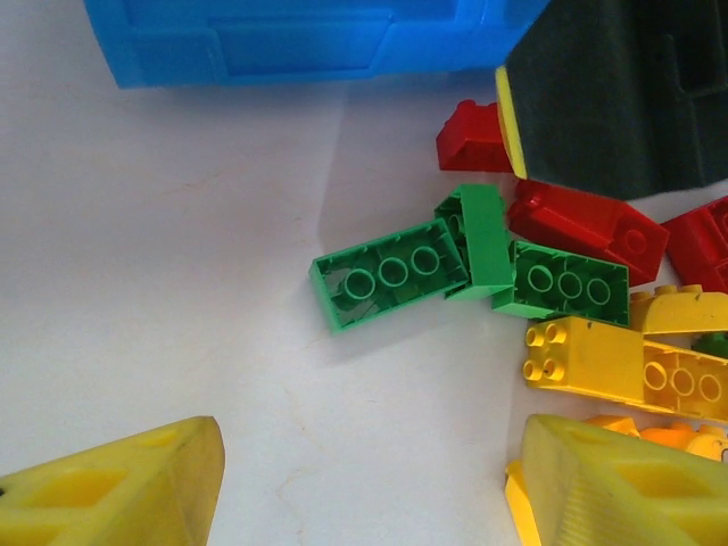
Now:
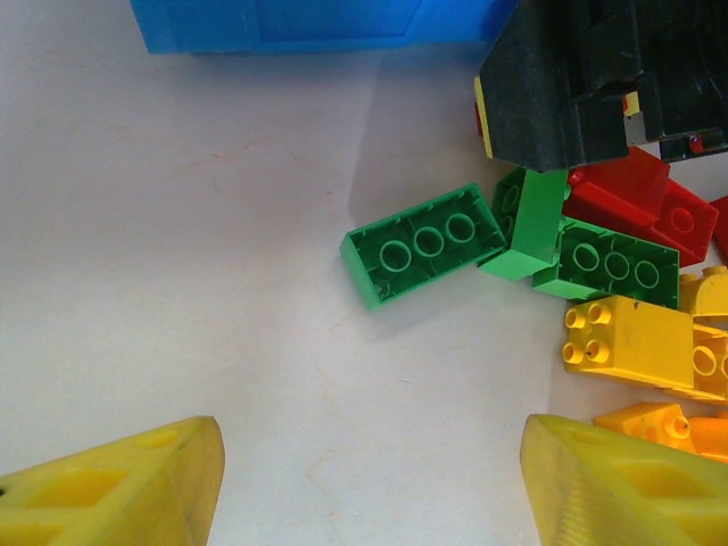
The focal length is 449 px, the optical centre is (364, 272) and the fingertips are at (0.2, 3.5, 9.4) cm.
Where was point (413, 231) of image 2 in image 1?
[379, 261]
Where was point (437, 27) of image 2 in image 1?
[400, 60]
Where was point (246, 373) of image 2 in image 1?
[216, 395]
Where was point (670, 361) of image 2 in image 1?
[621, 377]
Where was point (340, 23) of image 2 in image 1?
[306, 57]
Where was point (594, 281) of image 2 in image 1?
[550, 300]
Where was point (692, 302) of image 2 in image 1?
[642, 319]
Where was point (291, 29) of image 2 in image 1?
[258, 63]
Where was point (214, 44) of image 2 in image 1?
[182, 79]
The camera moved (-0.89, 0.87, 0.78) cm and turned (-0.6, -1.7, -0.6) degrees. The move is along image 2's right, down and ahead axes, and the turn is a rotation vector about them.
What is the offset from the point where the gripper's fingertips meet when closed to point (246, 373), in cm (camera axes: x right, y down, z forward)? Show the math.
Same point in image 1: (216, 395)
Lens distortion: small
With the camera's turn undone = (216, 395) rotated by (0.6, 1.7, 0.6) degrees = (230, 387)
Parallax in x = 230 − 246 = -16 px
Pixels from centre = 230 − 364 = -134 px
Depth = (focal length × move right − pixels from centre × move ahead) / parallax = (449 × (-0.89) − (-134) × 0.78) / (-16) = (-399.61 − (-104.52)) / (-16) = -295.09 / (-16) = 18.4 cm
Right of the camera = (x − centre x) × depth / focal length = (246 − 364) × 18.4 / 449 = -4.8 cm
Down from the camera = (y − centre y) × depth / focal length = (373 − 272) × 18.4 / 449 = 4.1 cm
From the fingertips = (right, down, depth) − fingertips = (-4.8, 4.1, 18.4) − (0.2, 3.5, 9.4) = (-5.0, 0.6, 9.0) cm
Between the fingers? no
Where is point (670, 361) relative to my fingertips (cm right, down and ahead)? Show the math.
Same point in image 1: (621, 377)
Lens distortion: small
With the camera's turn undone = (621, 377) rotated by (0.6, 1.7, 0.6) degrees = (637, 377)
Parallax in x = 637 − 670 = -33 px
Pixels from centre = 637 − 364 = 273 px
Depth = (focal length × move right − pixels from centre × move ahead) / parallax = (449 × (-0.89) − 273 × 0.78) / (-33) = (-399.61 − 212.94) / (-33) = -612.55 / (-33) = 18.6 cm
Right of the camera ≈ 12.9 cm
Down from the camera ≈ 3.7 cm
From the fingertips = (right, down, depth) − fingertips = (12.9, 3.7, 18.6) − (0.2, 3.5, 9.4) = (12.7, 0.2, 9.2) cm
Between the fingers? no
